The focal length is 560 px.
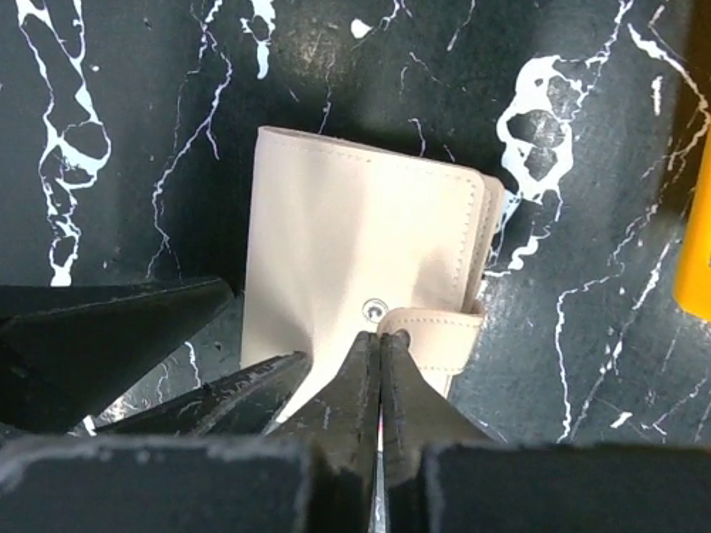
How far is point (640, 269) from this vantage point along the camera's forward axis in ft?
0.58

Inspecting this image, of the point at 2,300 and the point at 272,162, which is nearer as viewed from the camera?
the point at 2,300

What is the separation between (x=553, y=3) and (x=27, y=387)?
0.616 feet

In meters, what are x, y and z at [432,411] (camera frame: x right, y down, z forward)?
(0.013, 0.024, 0.091)

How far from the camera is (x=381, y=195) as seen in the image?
16.8cm

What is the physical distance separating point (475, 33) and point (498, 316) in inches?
3.66

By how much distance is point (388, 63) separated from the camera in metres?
0.17

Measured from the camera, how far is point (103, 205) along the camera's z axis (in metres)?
0.21

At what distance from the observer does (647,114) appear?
0.16m

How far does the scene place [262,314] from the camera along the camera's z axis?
0.642 feet

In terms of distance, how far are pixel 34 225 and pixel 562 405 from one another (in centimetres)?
21.3

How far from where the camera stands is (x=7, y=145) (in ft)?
0.69

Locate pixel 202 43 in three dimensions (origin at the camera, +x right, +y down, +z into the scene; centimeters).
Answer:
(-4.9, -7.2, 18.3)

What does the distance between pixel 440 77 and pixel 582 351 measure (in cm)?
10.6

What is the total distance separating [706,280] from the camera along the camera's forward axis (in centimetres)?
14.1

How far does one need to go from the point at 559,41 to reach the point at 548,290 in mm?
79

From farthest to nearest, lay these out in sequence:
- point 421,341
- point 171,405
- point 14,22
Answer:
1. point 14,22
2. point 421,341
3. point 171,405

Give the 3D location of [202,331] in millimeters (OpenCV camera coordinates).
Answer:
(-60, 26, 223)

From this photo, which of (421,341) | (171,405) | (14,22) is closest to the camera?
(171,405)

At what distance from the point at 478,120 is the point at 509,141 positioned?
1.2 cm

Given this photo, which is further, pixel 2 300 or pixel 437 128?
pixel 437 128

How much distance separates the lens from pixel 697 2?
0.15 meters

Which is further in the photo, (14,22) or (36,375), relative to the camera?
(14,22)
